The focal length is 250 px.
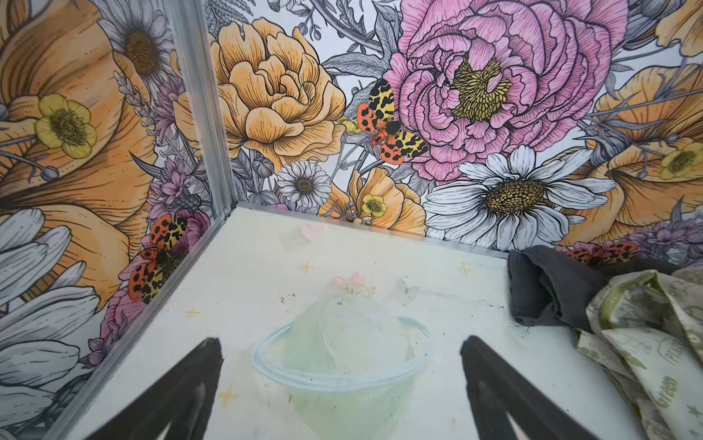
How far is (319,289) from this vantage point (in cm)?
44.3

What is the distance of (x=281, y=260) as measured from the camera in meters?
0.484

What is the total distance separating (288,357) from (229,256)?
0.713ft

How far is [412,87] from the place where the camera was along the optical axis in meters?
0.428

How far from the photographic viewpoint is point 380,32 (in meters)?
0.391

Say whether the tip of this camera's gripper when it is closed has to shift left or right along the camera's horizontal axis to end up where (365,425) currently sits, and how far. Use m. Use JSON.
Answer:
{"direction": "right", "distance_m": 0.029}

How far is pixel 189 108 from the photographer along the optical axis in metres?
0.456

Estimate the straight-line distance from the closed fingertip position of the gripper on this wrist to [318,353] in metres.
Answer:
0.309

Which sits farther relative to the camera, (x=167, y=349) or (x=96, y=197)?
(x=167, y=349)

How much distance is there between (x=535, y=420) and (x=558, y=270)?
547 millimetres

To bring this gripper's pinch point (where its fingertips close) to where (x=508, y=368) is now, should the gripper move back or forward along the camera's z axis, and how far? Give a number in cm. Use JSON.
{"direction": "back", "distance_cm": 1.9}

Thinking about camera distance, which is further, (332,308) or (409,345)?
(332,308)

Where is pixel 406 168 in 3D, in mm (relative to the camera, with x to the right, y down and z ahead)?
(132, -85, 512)

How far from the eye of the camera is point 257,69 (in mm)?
447

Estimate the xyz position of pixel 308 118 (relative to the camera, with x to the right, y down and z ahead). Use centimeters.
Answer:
(-6.8, -17.1, 48.6)

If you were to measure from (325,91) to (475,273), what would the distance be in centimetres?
45.3

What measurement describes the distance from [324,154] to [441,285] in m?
0.340

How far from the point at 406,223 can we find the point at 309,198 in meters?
0.239

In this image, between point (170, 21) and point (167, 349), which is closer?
point (167, 349)

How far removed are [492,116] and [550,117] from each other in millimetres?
94

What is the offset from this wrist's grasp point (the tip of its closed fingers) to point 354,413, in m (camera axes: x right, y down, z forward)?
(0.016, 0.190, 0.222)

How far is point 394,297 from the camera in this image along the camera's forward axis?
1.473ft

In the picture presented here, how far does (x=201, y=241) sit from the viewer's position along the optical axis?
21.14 inches

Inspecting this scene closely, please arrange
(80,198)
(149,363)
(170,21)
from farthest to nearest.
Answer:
1. (170,21)
2. (149,363)
3. (80,198)

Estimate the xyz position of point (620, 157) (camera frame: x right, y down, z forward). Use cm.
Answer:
(49.6, -9.0, 44.0)

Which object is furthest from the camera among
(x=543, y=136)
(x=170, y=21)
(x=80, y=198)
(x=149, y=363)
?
(x=543, y=136)

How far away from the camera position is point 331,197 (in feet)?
1.912
